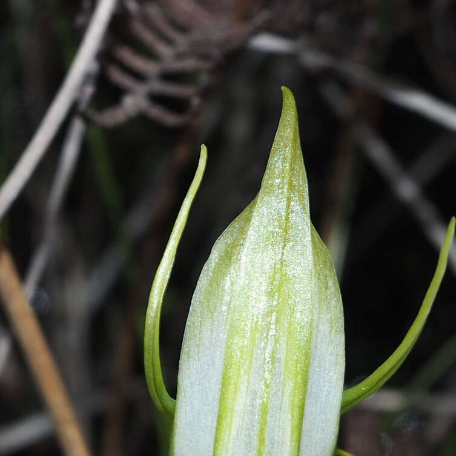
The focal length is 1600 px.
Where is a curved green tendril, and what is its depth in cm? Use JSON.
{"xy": [158, 301], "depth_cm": 8.8}
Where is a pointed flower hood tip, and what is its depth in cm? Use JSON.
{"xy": [255, 388], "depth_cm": 8.9}
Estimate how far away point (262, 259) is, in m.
0.088
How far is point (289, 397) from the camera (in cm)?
8.9
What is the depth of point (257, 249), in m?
0.088
